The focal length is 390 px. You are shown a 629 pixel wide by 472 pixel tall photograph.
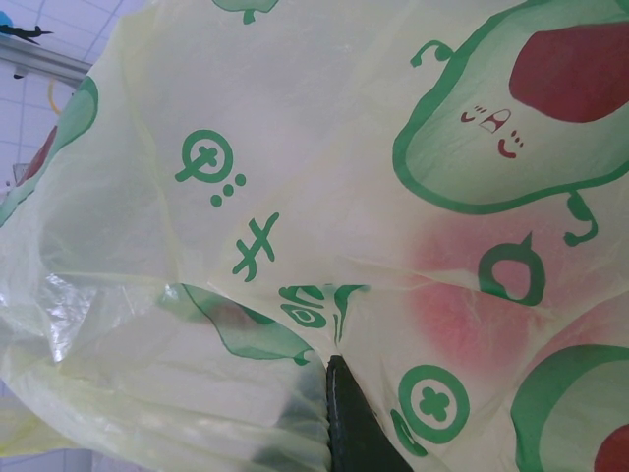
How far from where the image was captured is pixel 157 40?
0.16 meters

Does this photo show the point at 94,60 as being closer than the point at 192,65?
No

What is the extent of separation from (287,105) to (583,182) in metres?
0.11

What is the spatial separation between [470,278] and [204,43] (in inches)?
5.51

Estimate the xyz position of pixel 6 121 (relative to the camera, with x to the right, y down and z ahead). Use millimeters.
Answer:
(-523, -193, 638)

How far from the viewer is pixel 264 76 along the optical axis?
0.15m

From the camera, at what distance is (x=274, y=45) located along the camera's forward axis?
157mm

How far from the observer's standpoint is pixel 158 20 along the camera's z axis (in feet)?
0.53

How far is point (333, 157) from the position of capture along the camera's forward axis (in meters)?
0.15

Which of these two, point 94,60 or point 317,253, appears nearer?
point 317,253

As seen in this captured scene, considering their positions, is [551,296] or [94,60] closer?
[551,296]

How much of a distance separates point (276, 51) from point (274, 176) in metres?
0.05

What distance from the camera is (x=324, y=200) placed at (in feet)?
0.48

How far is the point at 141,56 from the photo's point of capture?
15.8 cm

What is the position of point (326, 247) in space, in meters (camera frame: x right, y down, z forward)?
(0.003, 0.004, 0.140)

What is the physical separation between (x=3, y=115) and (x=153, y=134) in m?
0.69

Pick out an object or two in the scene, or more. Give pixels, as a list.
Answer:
- reddish fruit (462,314)

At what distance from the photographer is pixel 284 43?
157 millimetres
